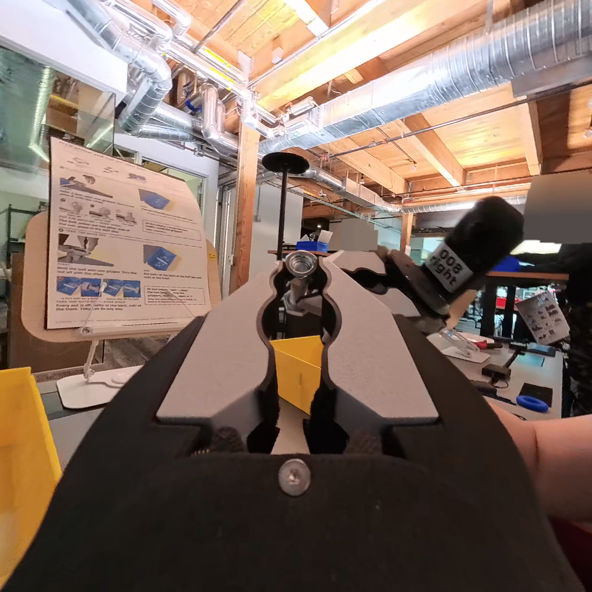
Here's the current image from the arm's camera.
Query: Find the depth of the spot at pixel (316,358). Use cm. Spell it out.
Result: seventy-six centimetres
Query: In terms of depth, which comes first from the camera: the spot at pixel (549,349) or the spot at pixel (156,41)?
Result: the spot at pixel (549,349)
Query: Is the spot at pixel (426,114) more in the foreground than the spot at pixel (154,24)? Yes or no?
Result: no
Query: how far is the spot at pixel (426,114) from the spot at pixel (156,41) in real life
Use cm. Spell it out.
Result: three hundred fifty centimetres
